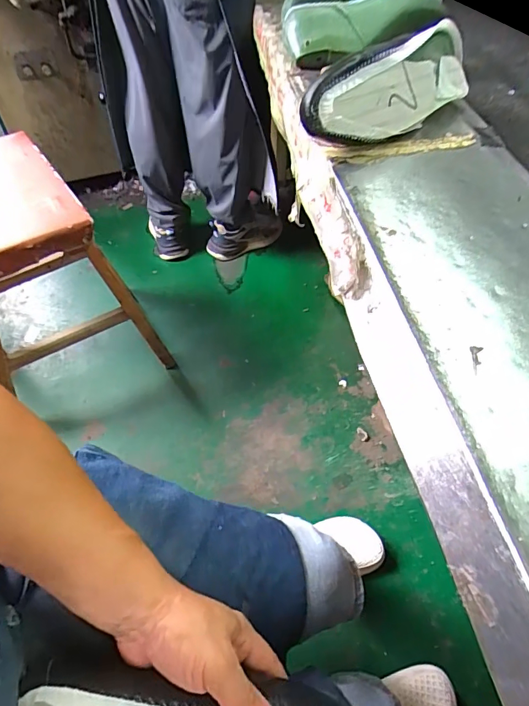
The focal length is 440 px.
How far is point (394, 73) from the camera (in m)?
0.52
